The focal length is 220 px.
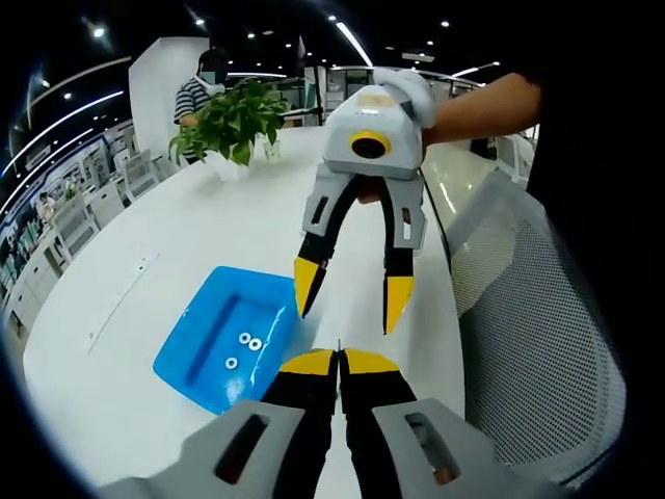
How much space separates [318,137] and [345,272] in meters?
1.097

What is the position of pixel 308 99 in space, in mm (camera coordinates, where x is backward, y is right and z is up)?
(-1611, -261, 1351)

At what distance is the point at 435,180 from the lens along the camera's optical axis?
2.729 meters

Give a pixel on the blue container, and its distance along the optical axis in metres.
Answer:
(198,344), 0.216 metres

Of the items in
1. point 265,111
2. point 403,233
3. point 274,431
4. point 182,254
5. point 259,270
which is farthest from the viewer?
point 265,111

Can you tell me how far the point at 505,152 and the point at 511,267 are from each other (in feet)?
6.341

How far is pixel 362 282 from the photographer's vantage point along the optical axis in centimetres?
31.0

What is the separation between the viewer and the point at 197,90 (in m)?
0.958

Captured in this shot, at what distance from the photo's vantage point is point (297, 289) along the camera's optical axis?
0.178 m

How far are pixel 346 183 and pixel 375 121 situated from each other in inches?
2.75

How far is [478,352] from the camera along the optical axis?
0.225 metres

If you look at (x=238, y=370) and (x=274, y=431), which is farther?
(x=238, y=370)

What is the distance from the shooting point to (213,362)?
0.207 metres

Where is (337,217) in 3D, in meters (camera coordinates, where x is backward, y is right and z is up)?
(-0.187, 0.000, 0.029)

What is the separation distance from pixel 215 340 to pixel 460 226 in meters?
0.432

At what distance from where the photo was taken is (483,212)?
31.1 cm

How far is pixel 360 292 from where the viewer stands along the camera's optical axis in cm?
29.6

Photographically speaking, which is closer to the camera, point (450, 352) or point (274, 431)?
point (274, 431)
